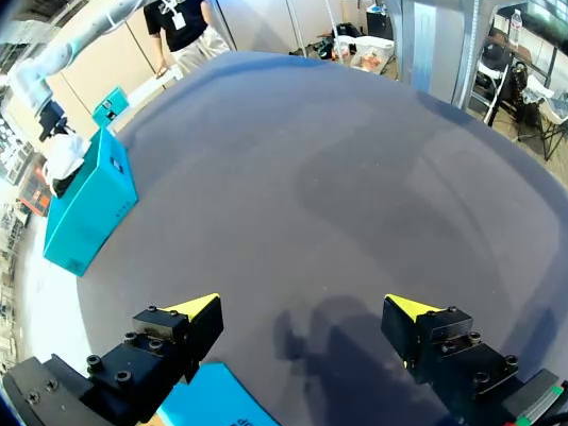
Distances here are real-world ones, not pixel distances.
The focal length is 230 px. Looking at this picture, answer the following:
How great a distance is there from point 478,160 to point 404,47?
24.11 inches

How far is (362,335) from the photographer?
21.9 cm

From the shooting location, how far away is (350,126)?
0.384m

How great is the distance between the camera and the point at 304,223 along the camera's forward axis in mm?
311

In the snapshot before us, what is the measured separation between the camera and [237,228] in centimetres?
33.8

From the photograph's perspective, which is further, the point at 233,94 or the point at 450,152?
the point at 233,94

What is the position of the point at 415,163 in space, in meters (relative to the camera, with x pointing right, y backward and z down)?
(0.208, -0.310, -0.081)

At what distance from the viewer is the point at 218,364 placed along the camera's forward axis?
0.234 meters

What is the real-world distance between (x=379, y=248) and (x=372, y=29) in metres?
2.717

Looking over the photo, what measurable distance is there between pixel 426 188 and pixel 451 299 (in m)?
0.164

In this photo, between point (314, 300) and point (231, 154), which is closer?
point (314, 300)

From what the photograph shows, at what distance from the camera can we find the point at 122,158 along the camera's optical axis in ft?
1.766

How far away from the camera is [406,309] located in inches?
3.31

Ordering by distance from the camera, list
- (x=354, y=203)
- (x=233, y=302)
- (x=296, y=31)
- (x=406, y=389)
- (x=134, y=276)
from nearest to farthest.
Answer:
(x=406, y=389) < (x=233, y=302) < (x=354, y=203) < (x=134, y=276) < (x=296, y=31)

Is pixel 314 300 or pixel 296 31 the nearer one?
pixel 314 300

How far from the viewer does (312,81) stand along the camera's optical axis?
0.504 metres

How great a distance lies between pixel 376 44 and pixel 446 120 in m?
2.042

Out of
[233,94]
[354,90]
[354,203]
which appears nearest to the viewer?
[354,203]

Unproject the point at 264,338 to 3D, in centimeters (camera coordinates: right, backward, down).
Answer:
(-2.7, -24.7, 15.5)

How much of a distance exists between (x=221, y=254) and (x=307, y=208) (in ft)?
0.474

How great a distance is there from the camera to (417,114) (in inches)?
14.19

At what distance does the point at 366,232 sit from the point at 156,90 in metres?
1.978

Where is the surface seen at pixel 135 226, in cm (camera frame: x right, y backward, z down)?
(-32.7, -41.7, 3.0)
